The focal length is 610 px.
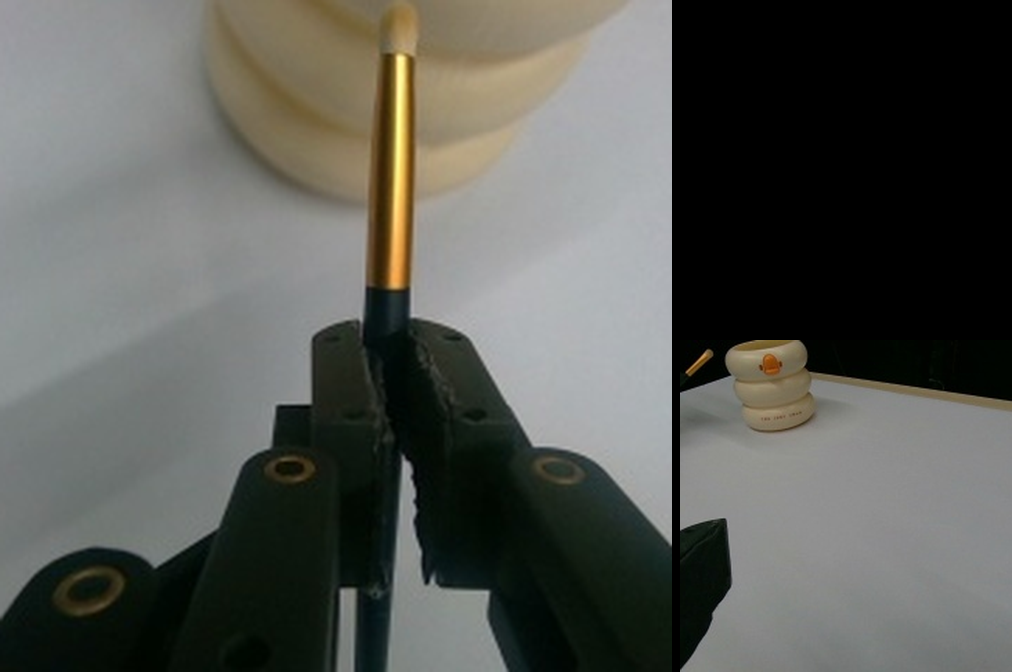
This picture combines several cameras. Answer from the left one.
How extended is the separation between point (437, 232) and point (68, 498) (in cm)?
13.4

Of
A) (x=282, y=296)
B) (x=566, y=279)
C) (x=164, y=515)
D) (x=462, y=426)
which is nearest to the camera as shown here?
(x=462, y=426)

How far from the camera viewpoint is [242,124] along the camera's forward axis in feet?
0.571

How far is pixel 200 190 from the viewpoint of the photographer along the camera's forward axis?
185 millimetres

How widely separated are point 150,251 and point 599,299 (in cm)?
14.6

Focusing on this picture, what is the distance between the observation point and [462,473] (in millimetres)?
75

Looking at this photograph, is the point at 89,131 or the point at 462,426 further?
the point at 89,131

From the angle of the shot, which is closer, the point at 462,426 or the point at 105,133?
the point at 462,426

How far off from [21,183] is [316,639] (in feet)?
0.549

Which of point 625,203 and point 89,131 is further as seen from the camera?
point 625,203

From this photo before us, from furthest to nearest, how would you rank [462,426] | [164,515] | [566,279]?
[566,279] → [164,515] → [462,426]

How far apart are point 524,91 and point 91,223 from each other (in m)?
0.122

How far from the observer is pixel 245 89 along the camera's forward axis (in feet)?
0.535

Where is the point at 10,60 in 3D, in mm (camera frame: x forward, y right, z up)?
(183, -99, 83)

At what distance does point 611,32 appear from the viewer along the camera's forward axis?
9.56 inches

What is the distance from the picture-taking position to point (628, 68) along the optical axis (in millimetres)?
239

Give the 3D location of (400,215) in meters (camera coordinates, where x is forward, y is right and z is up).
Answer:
(0.090, 0.009, 0.018)

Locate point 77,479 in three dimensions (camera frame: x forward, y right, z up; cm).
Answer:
(15.6, -6.7, -3.7)

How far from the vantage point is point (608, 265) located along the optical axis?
211mm

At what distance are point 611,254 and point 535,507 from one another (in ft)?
0.568

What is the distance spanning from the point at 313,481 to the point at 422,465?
0.072ft

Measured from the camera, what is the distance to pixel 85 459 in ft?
0.517

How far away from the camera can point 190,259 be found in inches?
7.02
